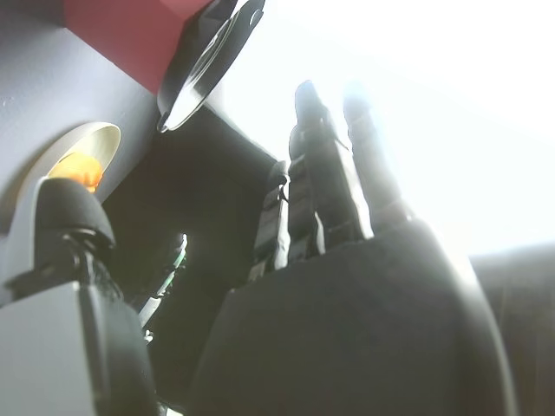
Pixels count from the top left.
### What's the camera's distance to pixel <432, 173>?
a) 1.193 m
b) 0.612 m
b

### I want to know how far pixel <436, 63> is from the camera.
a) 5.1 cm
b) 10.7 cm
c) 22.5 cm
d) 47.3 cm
d

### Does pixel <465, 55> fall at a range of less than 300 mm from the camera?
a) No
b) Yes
a

